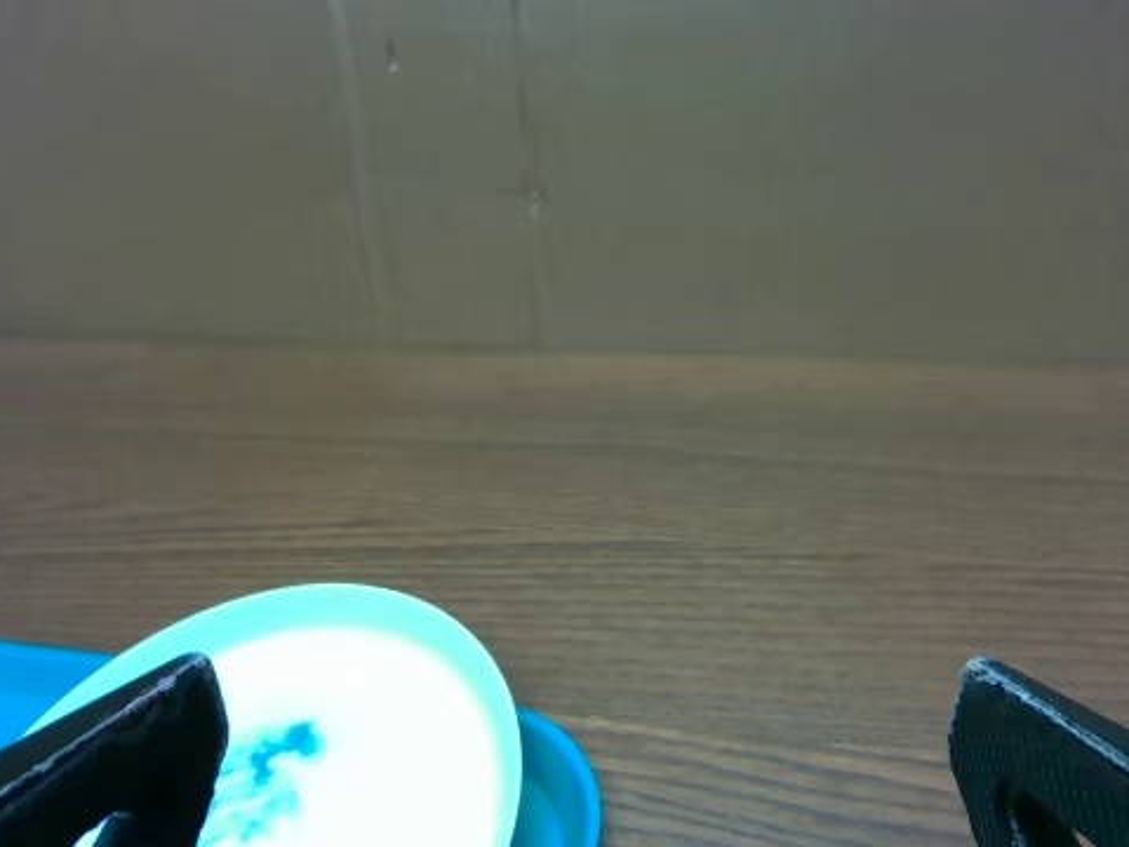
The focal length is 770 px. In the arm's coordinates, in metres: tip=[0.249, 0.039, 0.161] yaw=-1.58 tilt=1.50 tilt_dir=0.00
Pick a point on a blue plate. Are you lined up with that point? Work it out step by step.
Blue plate: at (358, 709)
Where the gripper would land if lowered straight down: below the image
Gap right in the image: about -0.095 m
Gap up in the image: about 0.134 m
Image right, in the arm's axes = (cos(yaw), sin(yaw)) = (cos(-1.58), sin(-1.58)) = (-0.009, -1.000)
Image up, in the arm's axes = (-sin(yaw), cos(yaw)) = (1.000, -0.009)
Move = gap right * image right + gap up * image up = -0.095 * (-0.009, -1.000) + 0.134 * (1.000, -0.009) = (0.135, 0.094) m
New position = tip + move = (0.249, 0.039) + (0.135, 0.094) = (0.384, 0.133) m
Length of the move = sqrt(0.135^2 + 0.094^2) = 0.165 m
Lined up (within 0.02 m)? 0.165 >= 0.02, so no
